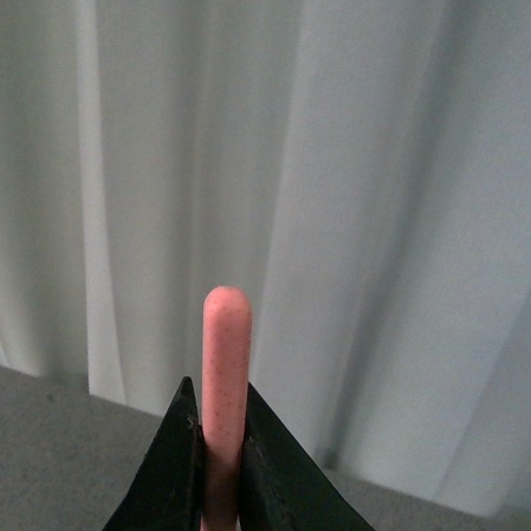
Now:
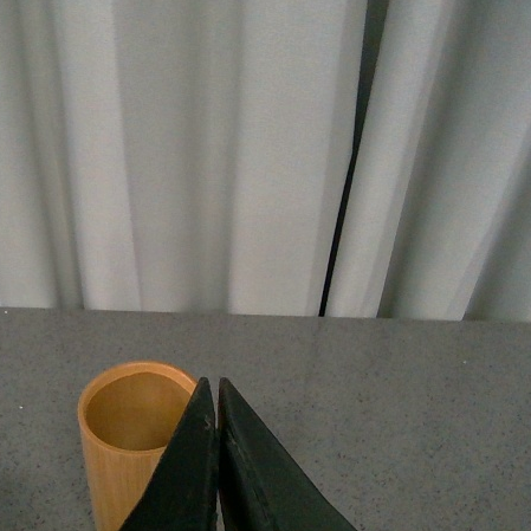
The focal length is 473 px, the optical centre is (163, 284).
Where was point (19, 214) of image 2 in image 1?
[310, 361]
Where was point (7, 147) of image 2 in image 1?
[327, 289]
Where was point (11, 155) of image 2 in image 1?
[327, 298]
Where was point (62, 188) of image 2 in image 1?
[365, 332]
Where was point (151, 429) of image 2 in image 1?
out of view
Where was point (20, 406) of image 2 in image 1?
out of view
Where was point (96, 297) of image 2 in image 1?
[373, 466]
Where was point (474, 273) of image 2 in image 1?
out of view
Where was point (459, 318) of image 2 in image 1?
out of view
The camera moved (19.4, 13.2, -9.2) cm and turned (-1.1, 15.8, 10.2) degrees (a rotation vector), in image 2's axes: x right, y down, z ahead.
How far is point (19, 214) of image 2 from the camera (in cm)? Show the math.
In image 1: (310, 361)
Lens distortion: small
With the camera's turn undone = (310, 361) rotated by (1.1, -15.8, -10.2) degrees = (185, 334)
Disparity in x = 185 - 19 = 166 px
Pixels from centre = 185 - 163 = 22 px
Depth = (focal length * move right - pixels from centre * move ahead) / disparity = (473 * 19.4 - 22 * (-9.2)) / 166 = (9176.2 - (-202.4)) / 166 = 9378.6 / 166 = 56.5 cm
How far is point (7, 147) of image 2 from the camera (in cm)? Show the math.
In image 1: (327, 289)
Lens distortion: small
With the camera's turn undone = (327, 289) rotated by (1.1, -15.8, -10.2) degrees = (189, 264)
Disparity in x = 189 - 7 = 182 px
Pixels from centre = 189 - 163 = 26 px
Depth = (focal length * move right - pixels from centre * move ahead) / disparity = (473 * 19.4 - 26 * (-9.2)) / 182 = (9176.2 - (-239.2)) / 182 = 9415.4 / 182 = 51.7 cm
